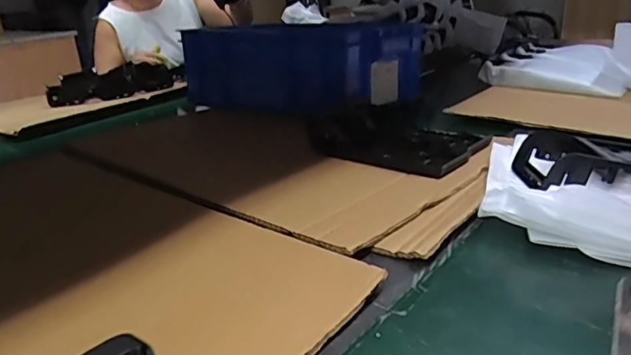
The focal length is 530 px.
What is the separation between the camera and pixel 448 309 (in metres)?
0.404

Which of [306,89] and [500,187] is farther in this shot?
[306,89]

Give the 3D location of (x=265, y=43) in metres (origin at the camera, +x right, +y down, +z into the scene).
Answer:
(-0.084, -0.226, 0.891)

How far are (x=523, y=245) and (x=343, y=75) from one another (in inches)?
18.06

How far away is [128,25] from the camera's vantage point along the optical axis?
1.748 m

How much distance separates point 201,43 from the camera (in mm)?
981

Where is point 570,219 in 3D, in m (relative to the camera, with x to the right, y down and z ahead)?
(0.228, 0.037, 0.470)

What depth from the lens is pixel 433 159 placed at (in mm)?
672

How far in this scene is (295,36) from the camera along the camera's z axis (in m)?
0.854

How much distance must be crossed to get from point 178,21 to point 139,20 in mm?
126

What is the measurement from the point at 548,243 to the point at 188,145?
0.560 metres

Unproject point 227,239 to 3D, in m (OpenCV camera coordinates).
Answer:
(-0.084, 0.060, 0.503)

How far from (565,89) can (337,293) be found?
2.660ft

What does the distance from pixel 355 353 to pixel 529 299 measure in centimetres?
15.4

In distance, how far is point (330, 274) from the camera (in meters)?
0.435

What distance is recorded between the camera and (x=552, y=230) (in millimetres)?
474

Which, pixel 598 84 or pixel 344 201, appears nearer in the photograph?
pixel 344 201

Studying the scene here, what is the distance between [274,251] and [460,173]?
0.272 m

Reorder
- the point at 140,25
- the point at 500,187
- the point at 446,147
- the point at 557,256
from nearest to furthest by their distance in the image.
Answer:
the point at 557,256 < the point at 500,187 < the point at 446,147 < the point at 140,25

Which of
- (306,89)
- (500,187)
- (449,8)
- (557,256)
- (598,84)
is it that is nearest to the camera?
(557,256)

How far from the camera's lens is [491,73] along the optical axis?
1.078 meters

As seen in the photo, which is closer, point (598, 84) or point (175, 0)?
point (598, 84)

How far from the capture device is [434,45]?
1.382m
